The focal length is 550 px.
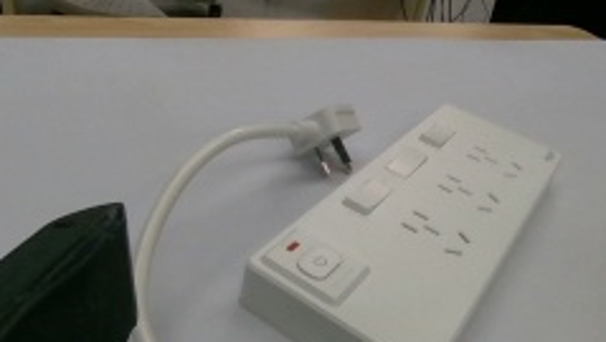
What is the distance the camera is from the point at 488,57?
1.753 ft

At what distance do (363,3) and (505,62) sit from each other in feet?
5.02

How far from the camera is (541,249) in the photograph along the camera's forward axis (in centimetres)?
30.0

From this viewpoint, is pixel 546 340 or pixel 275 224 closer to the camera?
pixel 546 340

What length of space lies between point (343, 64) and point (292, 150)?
14.8 cm

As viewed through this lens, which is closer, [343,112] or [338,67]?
[343,112]

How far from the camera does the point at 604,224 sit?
0.33 metres

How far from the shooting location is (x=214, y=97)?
0.38m

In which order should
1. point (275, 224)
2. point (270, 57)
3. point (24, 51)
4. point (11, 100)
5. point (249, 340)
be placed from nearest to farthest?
point (249, 340), point (275, 224), point (11, 100), point (24, 51), point (270, 57)

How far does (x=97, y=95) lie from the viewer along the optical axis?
360 mm

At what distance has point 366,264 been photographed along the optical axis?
233mm

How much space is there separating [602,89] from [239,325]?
0.45 meters

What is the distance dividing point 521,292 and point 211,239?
0.510 feet

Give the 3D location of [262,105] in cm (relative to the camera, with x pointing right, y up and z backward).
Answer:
(-2.7, 4.5, -38.5)

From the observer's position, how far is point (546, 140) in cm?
40.8

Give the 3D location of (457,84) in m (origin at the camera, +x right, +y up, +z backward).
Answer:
(0.132, 0.073, -0.466)

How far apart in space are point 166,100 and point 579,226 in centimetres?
27.2

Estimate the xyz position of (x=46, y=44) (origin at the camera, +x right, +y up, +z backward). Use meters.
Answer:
(-0.184, 0.091, -0.407)

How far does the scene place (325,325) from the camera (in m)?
0.21

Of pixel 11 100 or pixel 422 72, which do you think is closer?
pixel 11 100

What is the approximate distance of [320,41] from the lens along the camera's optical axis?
495mm

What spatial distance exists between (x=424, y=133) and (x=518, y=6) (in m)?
1.40

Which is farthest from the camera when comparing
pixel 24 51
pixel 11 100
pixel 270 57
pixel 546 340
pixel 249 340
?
pixel 270 57
